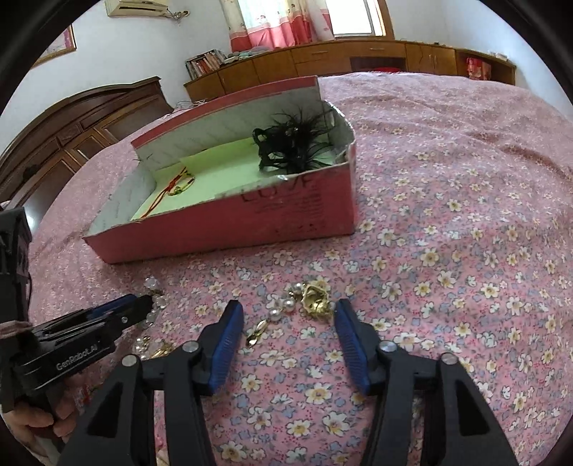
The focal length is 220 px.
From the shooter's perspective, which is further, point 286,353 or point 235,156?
point 235,156

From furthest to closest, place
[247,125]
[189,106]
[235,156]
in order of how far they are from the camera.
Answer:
[189,106]
[235,156]
[247,125]

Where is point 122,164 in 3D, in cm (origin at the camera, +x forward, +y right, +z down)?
(48.1, -49.0, -25.1)

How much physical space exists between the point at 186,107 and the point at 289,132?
77.82 inches

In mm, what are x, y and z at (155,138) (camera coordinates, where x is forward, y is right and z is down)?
(235, -181, -152)

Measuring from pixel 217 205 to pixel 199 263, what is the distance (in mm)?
53

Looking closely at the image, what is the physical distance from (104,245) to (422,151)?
32.2 cm

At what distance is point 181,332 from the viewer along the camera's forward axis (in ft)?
0.383

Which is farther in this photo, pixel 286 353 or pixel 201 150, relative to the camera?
pixel 201 150

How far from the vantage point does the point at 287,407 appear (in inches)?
3.03

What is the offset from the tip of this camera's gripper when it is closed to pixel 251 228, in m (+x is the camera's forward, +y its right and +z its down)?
(0.007, -0.023, -0.049)

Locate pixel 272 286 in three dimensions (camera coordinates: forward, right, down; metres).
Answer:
(0.124, -0.009, 0.021)

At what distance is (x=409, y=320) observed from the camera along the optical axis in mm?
88

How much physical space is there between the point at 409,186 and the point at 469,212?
0.164 ft

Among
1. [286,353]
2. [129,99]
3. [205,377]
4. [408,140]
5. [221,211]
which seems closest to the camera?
[205,377]

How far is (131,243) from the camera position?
15.6 centimetres

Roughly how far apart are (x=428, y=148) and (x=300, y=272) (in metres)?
0.171

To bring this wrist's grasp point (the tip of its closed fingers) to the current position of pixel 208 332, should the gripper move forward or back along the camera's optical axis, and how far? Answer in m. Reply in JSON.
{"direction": "back", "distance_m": 0.044}

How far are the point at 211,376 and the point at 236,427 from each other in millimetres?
37

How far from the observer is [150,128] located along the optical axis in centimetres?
77.1

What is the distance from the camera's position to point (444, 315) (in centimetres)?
8.3

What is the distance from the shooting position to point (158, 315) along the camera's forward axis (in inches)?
5.13

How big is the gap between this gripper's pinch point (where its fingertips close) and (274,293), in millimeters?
17

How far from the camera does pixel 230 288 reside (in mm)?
130

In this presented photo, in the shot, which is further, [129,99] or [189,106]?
[189,106]

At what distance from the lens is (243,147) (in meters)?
0.242

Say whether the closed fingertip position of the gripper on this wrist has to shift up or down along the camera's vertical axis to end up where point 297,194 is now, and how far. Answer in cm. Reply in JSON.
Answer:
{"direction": "up", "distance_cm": 6.6}
